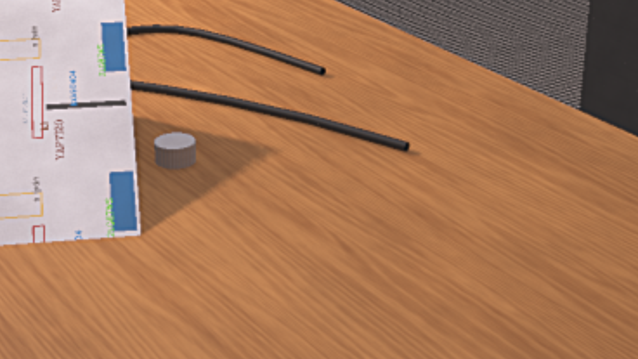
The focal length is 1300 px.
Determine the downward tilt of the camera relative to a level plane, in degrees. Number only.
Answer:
26
